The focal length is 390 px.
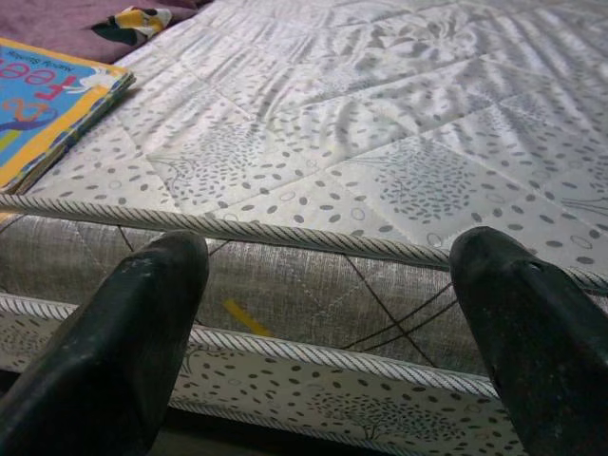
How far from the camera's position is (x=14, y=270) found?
26.3 centimetres

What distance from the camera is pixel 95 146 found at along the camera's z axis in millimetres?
316

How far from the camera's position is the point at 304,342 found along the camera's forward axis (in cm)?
24.1

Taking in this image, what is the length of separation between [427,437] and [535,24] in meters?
0.567

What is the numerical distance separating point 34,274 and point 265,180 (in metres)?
0.167

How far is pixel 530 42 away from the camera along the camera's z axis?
0.492 m

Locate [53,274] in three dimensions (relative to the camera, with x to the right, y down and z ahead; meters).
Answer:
(-0.167, 0.030, 0.258)

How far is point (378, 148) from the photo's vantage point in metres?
0.302

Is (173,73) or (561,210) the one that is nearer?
(561,210)

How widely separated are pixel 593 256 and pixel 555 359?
195 millimetres

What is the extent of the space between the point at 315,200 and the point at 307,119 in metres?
0.117

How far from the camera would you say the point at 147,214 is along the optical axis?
247mm

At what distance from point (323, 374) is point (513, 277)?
204 millimetres

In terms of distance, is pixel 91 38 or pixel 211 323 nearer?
pixel 211 323

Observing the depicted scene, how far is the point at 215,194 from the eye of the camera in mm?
265

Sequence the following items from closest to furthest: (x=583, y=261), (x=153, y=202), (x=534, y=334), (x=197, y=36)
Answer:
(x=534, y=334), (x=583, y=261), (x=153, y=202), (x=197, y=36)

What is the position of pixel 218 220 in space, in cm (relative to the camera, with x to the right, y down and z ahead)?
(-5.4, -0.5, 24.0)

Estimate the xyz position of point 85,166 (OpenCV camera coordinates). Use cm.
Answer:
(-16.7, -4.7, 29.5)

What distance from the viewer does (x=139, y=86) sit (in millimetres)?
406

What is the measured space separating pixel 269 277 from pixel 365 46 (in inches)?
15.06

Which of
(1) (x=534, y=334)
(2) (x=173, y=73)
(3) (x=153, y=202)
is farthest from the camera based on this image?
(2) (x=173, y=73)

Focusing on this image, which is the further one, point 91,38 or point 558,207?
point 91,38

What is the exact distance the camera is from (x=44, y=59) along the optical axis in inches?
14.89
